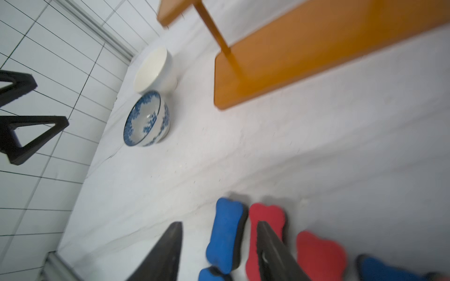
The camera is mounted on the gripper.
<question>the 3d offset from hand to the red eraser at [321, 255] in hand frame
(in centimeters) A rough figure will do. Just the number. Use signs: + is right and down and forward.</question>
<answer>(9, 5, 2)</answer>
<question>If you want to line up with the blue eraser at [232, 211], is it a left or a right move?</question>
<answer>right</answer>
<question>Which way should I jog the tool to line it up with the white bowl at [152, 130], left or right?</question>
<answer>left</answer>
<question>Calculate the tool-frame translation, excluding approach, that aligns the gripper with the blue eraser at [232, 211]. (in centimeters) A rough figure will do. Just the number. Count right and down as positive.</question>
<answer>(1, 7)</answer>
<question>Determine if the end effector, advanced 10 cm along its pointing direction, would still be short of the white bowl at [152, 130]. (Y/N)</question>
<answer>Y</answer>
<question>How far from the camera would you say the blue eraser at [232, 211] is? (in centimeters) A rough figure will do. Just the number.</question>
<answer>19</answer>
